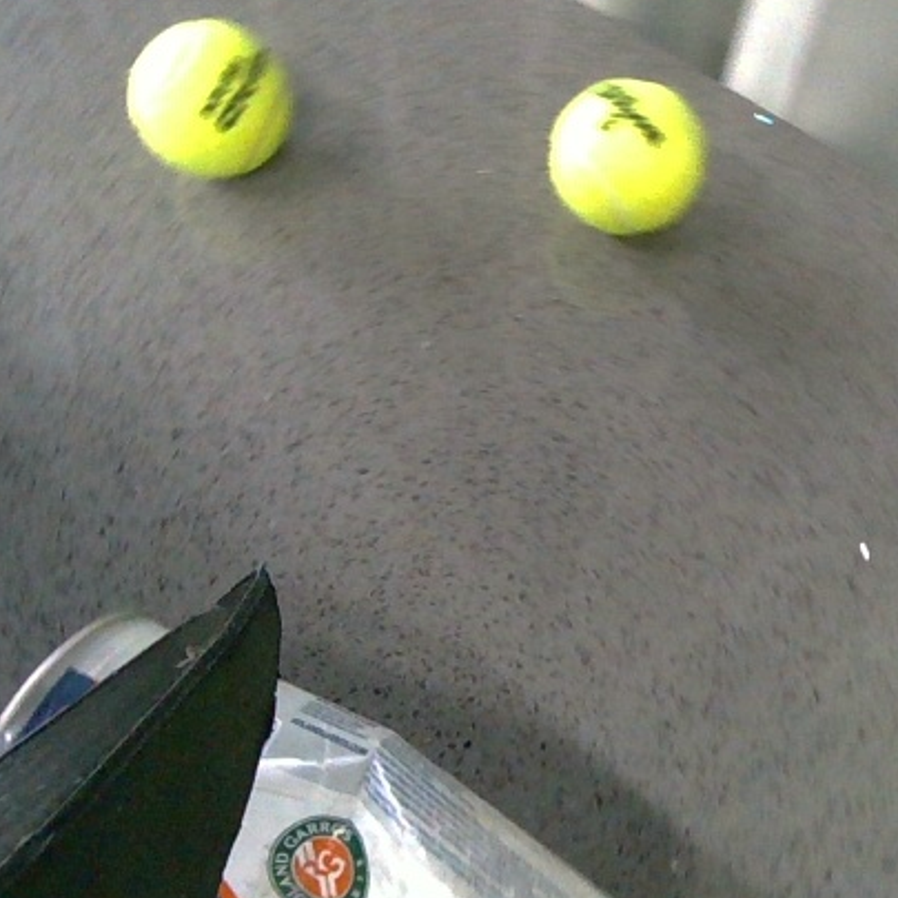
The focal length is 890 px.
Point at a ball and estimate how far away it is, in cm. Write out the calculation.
Position in the image: (209, 92)
Opposite edges: (151, 152), (265, 50)
Size in the image = sqrt((265 - 151)^2 + (152 - 50)^2) = 153 px
Actual size ≈ 6.9 cm
Depth = focal length * actual size / size in the image = 890 * 6.9 / 153 = 40.1 cm
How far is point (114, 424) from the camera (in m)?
0.360
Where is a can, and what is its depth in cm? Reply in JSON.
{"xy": [362, 834], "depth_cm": 23.6}
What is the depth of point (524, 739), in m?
0.314
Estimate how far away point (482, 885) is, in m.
0.231
